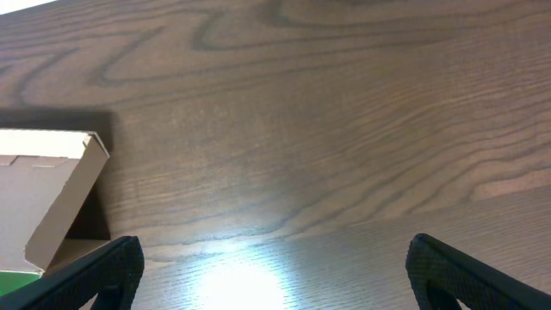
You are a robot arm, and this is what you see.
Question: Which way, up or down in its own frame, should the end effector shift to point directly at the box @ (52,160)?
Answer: down

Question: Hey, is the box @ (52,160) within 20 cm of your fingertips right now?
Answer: no

